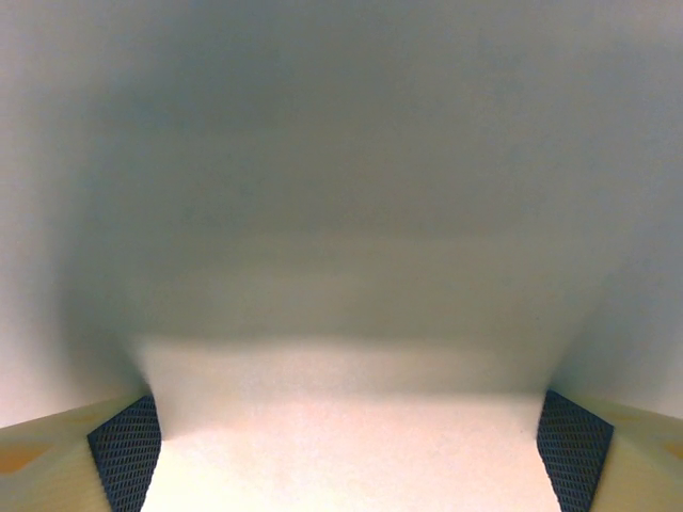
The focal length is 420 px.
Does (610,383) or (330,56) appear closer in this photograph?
(330,56)

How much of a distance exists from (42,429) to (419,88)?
0.087 m

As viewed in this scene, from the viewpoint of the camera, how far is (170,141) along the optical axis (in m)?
0.071

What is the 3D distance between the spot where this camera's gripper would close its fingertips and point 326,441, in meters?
0.008

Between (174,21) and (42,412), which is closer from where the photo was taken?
(174,21)

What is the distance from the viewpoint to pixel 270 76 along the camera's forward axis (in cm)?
6.7

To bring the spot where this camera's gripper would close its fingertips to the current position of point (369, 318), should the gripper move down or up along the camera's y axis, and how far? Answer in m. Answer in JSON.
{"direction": "up", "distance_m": 0.023}

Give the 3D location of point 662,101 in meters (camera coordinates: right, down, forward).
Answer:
(0.053, -0.026, 0.068)

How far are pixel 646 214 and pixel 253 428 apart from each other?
0.090 metres

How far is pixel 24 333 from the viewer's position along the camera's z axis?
0.278 ft

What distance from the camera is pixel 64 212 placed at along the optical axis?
0.076 m

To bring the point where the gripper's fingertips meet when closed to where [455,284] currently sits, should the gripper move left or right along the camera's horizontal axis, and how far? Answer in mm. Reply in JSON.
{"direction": "right", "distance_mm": 20}

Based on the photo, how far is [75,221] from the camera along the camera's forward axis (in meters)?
0.076

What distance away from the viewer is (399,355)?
86mm

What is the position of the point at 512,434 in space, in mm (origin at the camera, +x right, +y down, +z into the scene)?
(38, 39, 93)

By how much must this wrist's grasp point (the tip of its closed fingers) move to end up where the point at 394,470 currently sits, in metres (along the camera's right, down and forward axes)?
(0.011, 0.015, 0.004)

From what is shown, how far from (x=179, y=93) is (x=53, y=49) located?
0.067ft

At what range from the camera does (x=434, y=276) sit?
80mm

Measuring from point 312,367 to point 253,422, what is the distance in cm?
2.0

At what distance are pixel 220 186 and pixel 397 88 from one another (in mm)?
35

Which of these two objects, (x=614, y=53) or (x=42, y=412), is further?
(x=42, y=412)

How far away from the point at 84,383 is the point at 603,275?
0.356 feet

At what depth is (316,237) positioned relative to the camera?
7.7cm

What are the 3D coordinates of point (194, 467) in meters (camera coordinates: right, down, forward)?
(-0.035, 0.049, 0.097)

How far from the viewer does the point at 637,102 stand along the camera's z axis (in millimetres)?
68
